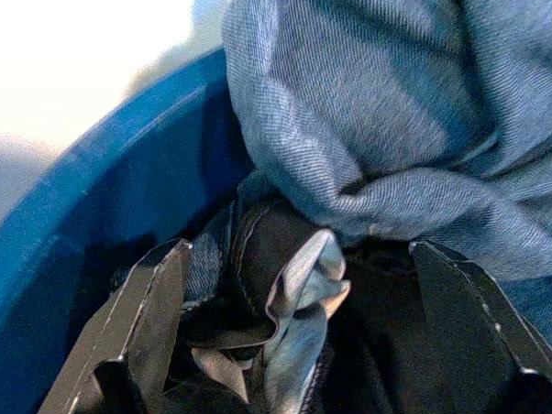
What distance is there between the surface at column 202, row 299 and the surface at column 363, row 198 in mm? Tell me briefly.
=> Straight-line distance, the surface at column 202, row 299 to the surface at column 363, row 198: 60 mm.
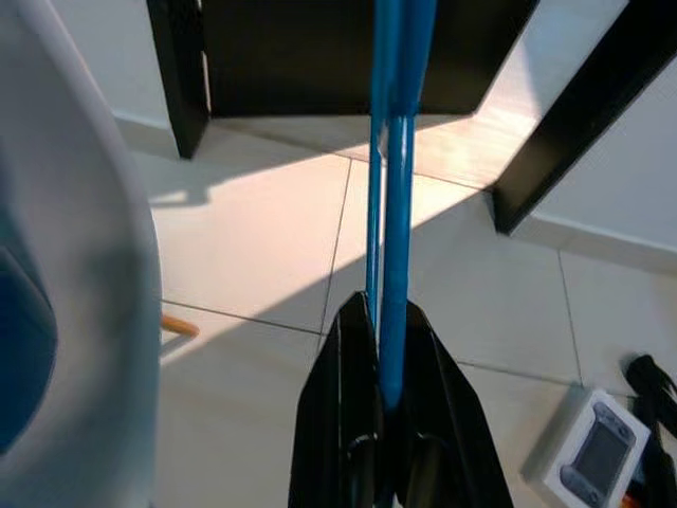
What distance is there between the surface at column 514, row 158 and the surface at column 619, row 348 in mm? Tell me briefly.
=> Straight-line distance, the surface at column 514, row 158 to the surface at column 619, row 348: 513 mm.
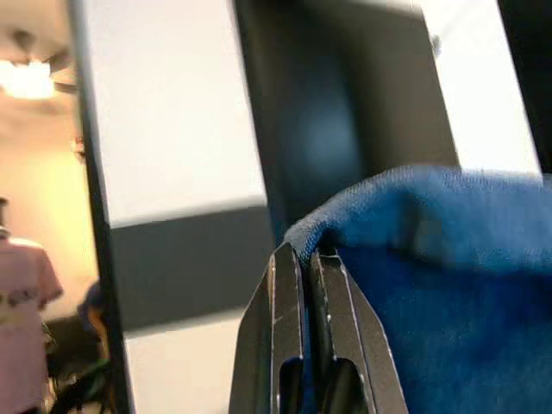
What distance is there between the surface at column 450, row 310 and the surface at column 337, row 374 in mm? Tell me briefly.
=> Straight-line distance, the surface at column 450, row 310 to the surface at column 337, row 374: 57 mm.
